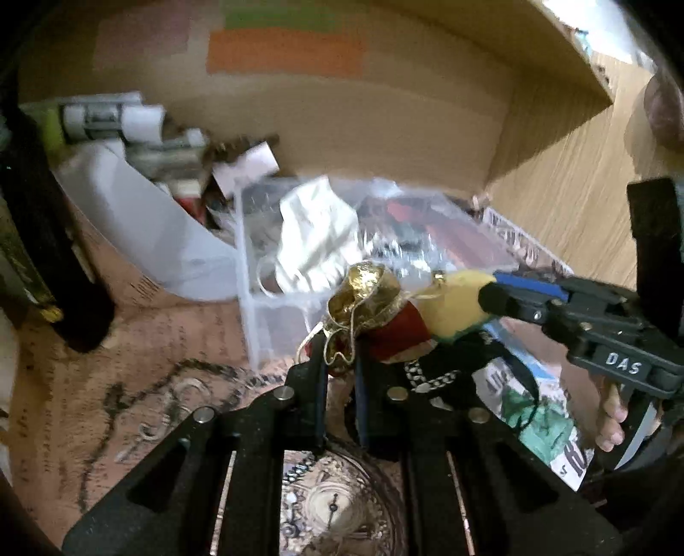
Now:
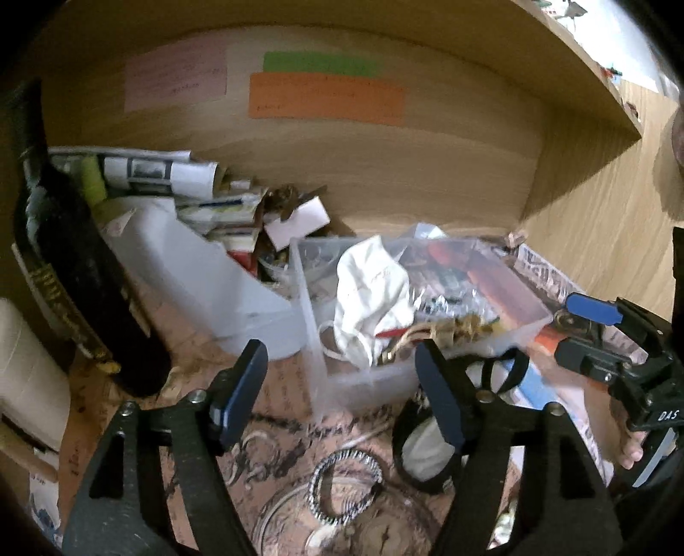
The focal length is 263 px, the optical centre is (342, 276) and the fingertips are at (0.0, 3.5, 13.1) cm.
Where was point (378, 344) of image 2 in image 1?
[323, 285]
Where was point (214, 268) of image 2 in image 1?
[158, 209]
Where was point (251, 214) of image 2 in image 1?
[197, 156]
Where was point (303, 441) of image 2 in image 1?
[238, 389]
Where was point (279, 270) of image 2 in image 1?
[225, 216]
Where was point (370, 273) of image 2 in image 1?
[314, 209]
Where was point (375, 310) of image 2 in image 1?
[319, 246]
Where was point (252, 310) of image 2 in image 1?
[196, 256]
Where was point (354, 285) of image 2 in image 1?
[296, 220]
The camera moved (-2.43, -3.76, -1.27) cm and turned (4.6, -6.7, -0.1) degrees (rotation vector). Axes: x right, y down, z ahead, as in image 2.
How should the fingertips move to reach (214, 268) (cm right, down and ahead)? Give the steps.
Match in image 1: (158, 209)
Lens distortion: too large to triangulate
Depth by eye: about 23.2 cm
Right of the camera: about -12.2 cm
Down from the camera: about -0.8 cm
Offset = (right, down, depth) - fingertips = (-12.2, -0.8, 23.2) - (0.0, 3.5, 13.1) = (-12.2, -4.3, 10.1) cm
Between the fingers? no
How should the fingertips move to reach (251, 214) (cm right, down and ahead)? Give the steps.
Match in image 1: (197, 156)
Lens distortion: too large to triangulate
Depth by eye: about 23.3 cm
Right of the camera: about -8.6 cm
Down from the camera: about -5.9 cm
Offset = (right, down, depth) - fingertips = (-8.6, -5.9, 23.3) - (0.0, 3.5, 13.1) = (-8.6, -9.4, 10.2) cm
Between the fingers? no
